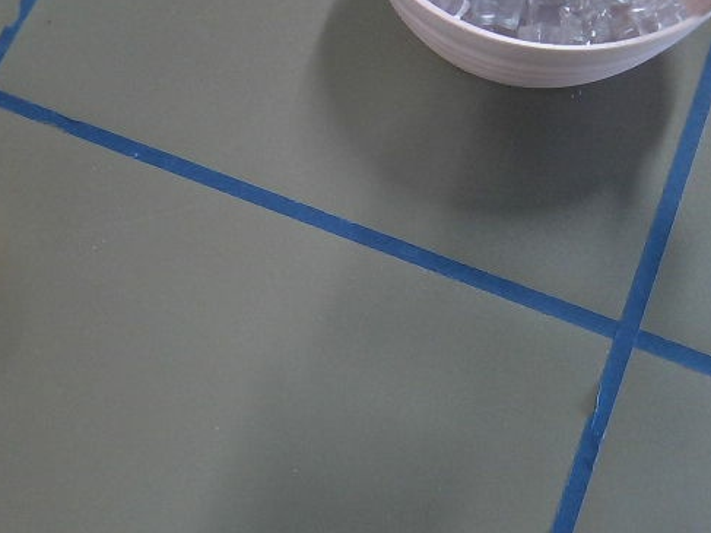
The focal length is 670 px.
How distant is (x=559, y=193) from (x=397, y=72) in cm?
11.6

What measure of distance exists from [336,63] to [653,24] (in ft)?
0.560

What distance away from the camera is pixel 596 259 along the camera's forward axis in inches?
14.08

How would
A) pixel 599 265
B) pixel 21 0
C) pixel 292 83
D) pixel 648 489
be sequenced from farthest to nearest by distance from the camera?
pixel 21 0
pixel 292 83
pixel 599 265
pixel 648 489

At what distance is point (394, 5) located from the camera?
0.339 metres

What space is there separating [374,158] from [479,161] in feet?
0.192

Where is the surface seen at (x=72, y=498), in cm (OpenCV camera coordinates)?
(-14.5, 11.9, 34.8)

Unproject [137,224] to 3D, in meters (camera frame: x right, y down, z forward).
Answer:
(-0.122, -0.024, 0.380)

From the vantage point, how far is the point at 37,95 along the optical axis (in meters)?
0.404

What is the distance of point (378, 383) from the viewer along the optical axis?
0.351m

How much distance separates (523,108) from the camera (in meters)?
0.381

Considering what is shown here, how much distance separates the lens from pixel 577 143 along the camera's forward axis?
1.225 ft

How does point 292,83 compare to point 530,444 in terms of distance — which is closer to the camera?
point 530,444

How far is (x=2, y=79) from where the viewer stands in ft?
1.339

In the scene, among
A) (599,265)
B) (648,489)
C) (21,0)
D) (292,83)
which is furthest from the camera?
(21,0)

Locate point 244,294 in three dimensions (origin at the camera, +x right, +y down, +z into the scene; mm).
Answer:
(-60, 15, 367)

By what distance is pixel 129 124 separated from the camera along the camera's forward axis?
0.395m

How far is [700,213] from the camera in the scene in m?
0.359

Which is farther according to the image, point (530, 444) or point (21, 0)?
point (21, 0)

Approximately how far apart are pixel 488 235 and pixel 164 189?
184mm

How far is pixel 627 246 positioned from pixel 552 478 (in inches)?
5.01

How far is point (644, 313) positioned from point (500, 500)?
0.399ft
